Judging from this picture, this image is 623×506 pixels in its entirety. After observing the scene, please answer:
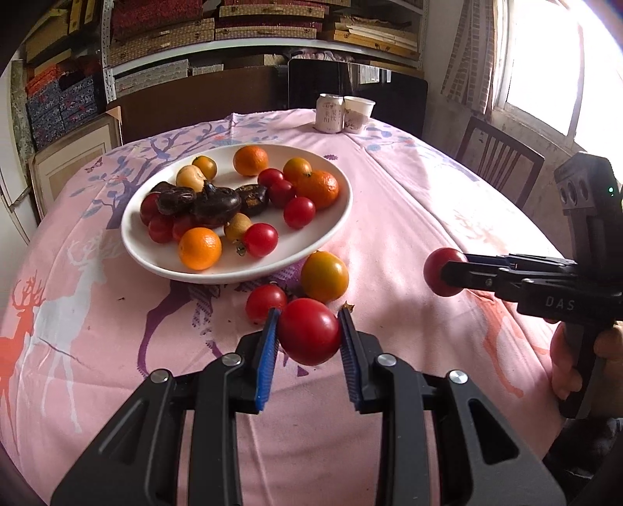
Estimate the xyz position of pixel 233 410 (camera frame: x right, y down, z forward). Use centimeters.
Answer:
(-2.3, 4.8, 6.0)

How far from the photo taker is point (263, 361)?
0.267ft

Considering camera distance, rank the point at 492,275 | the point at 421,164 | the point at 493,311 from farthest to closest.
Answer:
1. the point at 421,164
2. the point at 493,311
3. the point at 492,275

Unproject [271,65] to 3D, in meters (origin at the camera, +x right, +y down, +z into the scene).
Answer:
(-0.191, -0.993, 0.946)

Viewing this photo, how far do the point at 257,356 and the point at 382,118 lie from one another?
152.7cm

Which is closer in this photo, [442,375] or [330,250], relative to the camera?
[442,375]

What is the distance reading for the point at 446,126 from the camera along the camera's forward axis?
4.091 ft

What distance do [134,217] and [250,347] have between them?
224 mm

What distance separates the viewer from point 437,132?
4.366ft

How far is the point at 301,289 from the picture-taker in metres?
0.197

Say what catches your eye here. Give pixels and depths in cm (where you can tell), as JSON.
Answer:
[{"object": "wooden chair", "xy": [500, 164], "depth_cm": 65.7}, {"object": "drink can", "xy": [329, 114], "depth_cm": 46.8}, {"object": "yellow-orange tomato", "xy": [324, 276], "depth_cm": 17.1}, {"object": "plum", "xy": [438, 273], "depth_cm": 16.6}, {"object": "small red tomato", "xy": [266, 303]}, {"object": "white oval plate", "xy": [331, 230], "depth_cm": 19.4}]

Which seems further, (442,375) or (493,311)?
(493,311)

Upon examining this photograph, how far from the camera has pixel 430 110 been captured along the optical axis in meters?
1.290

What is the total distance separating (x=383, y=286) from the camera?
20.4 centimetres

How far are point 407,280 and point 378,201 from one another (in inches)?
5.21

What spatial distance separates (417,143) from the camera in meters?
0.475

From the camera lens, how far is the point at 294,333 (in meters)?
0.102

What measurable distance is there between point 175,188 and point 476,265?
27.1 centimetres
